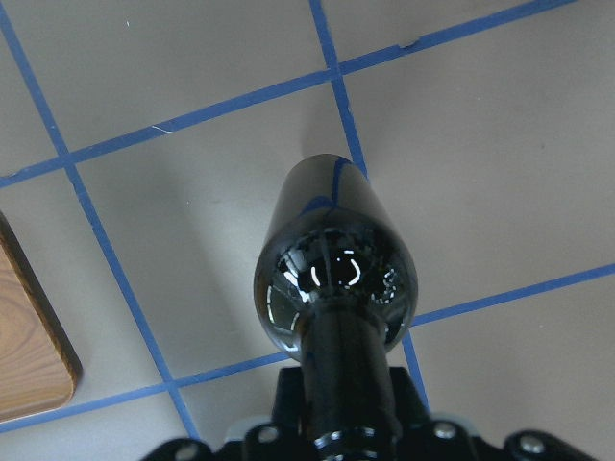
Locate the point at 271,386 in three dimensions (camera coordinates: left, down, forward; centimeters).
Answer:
(3.9, 15.9, 45.6)

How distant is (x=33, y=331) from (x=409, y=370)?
375 millimetres

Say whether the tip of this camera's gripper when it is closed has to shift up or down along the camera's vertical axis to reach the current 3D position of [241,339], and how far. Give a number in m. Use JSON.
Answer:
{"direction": "down", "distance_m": 0.050}

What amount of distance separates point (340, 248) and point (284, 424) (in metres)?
0.07

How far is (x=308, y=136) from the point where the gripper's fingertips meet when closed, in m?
0.26

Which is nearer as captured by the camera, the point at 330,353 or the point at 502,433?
the point at 330,353

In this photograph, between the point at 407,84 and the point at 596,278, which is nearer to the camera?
the point at 407,84

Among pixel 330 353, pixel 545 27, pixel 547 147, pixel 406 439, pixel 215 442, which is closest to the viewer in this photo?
pixel 406 439

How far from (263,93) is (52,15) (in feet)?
0.58

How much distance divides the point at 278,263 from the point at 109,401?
1.259ft

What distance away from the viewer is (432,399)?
1.501 feet

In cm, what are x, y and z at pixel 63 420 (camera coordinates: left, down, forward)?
(26.1, 20.2, 47.3)

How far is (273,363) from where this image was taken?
448 millimetres

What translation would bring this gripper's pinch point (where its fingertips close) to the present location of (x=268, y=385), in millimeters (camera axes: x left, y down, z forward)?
(53, 101, 296)

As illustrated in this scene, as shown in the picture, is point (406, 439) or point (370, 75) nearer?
point (406, 439)

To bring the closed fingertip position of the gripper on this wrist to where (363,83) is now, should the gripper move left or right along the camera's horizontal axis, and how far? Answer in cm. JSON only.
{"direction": "right", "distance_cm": 3.3}

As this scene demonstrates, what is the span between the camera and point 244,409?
0.47 m

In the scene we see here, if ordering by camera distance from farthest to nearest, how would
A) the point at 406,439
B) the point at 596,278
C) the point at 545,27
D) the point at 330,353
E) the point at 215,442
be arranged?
the point at 215,442
the point at 596,278
the point at 545,27
the point at 330,353
the point at 406,439

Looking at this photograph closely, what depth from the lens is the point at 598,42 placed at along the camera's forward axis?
354mm

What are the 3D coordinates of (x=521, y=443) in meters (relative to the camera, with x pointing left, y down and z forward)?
(-0.050, 0.050, 0.105)

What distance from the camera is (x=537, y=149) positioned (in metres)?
0.38

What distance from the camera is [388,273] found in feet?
0.57

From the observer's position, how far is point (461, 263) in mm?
412

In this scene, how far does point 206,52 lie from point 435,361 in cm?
35.5

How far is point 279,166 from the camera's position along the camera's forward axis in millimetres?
388

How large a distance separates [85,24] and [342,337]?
1.150 feet

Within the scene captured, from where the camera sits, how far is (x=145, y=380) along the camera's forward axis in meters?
0.46
